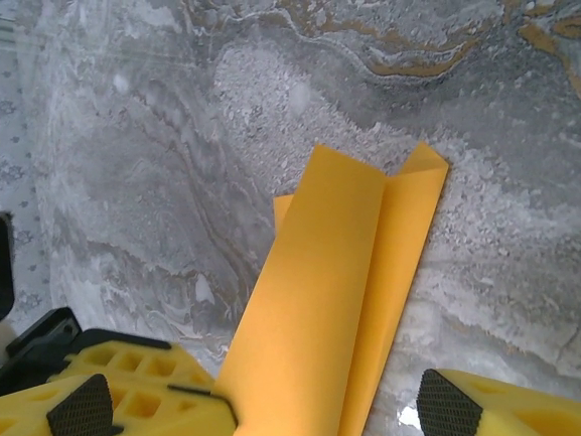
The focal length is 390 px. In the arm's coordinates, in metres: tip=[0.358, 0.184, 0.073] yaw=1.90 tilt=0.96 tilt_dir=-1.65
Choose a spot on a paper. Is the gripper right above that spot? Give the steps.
Paper: at (302, 370)
Going straight down, the gripper lands at: (408, 334)
Offset right in the picture ~ -0.017 m
Offset up in the picture ~ -0.010 m
Picture right, in the arm's axes = (cos(yaw), sin(yaw)) = (cos(1.90), sin(1.90)) = (-0.323, 0.946)
Picture up, in the arm's axes = (-sin(yaw), cos(yaw)) = (-0.946, -0.323)
Move = offset right * picture right + offset up * picture up = -0.017 * (-0.323, 0.946) + (-0.010) * (-0.946, -0.323) = (0.015, -0.013) m
Target = tip + move = (0.358, 0.184) + (0.015, -0.013) = (0.373, 0.171) m
Distance to move = sqrt(0.015**2 + (-0.013)**2) = 0.01985 m
Lined up (within 0.02 m)? 0.01985 < 0.02, so yes
